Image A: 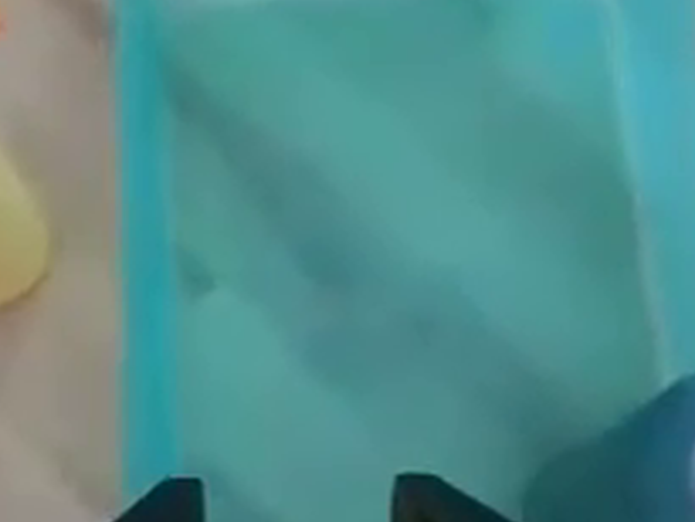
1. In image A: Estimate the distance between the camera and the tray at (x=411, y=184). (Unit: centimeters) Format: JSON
{"result_cm": 41.4}
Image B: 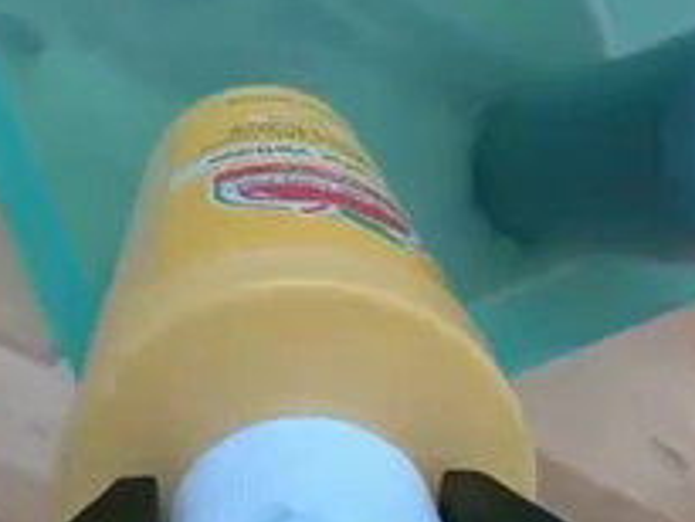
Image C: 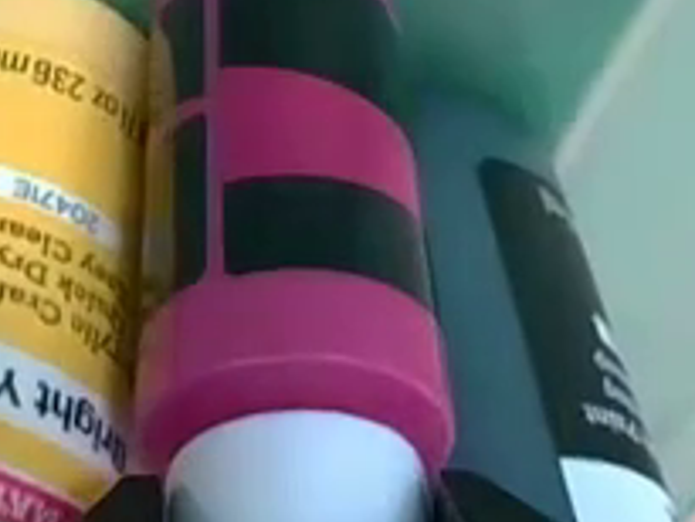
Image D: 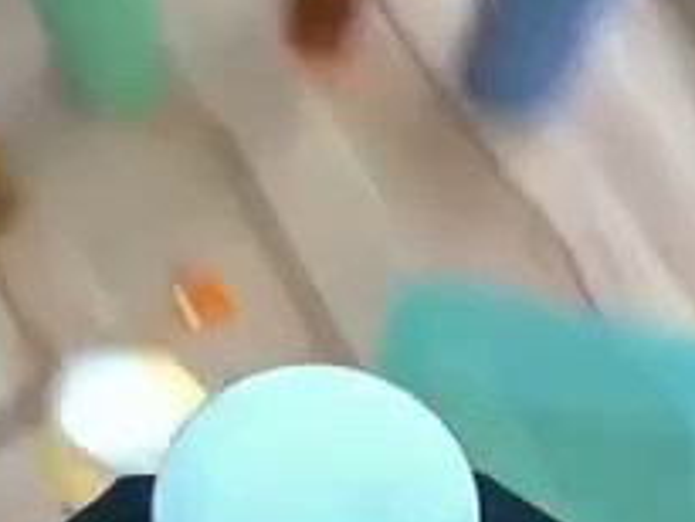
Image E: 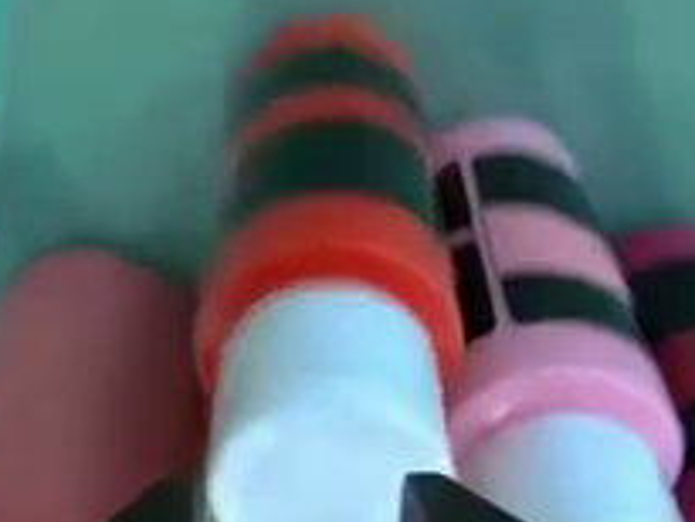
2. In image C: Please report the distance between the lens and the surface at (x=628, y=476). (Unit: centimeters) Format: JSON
{"result_cm": 13.1}
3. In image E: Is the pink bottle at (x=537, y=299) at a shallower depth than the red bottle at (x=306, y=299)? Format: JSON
{"result": false}
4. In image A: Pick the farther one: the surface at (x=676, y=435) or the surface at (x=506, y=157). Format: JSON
{"result": "surface at (x=506, y=157)"}
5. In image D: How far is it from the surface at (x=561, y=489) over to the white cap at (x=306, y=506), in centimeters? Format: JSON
{"result_cm": 36.7}
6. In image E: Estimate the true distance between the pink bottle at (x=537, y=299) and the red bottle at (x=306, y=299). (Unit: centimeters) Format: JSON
{"result_cm": 4.6}
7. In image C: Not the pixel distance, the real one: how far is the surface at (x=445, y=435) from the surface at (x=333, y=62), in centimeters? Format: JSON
{"result_cm": 4.9}
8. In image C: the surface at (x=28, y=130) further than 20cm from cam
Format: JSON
{"result": false}
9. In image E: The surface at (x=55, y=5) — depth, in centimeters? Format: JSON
{"result_cm": 19.3}
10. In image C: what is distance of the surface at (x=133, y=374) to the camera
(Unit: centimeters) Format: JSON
{"result_cm": 11.9}
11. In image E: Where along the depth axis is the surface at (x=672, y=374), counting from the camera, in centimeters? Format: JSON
{"result_cm": 18.1}
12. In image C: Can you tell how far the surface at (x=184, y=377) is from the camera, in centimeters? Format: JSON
{"result_cm": 10.2}
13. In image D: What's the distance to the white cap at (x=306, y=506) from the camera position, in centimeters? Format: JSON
{"result_cm": 8.9}
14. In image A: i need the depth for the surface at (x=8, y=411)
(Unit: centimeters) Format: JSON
{"result_cm": 38.4}
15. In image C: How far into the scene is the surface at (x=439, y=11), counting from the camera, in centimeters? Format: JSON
{"result_cm": 17.5}
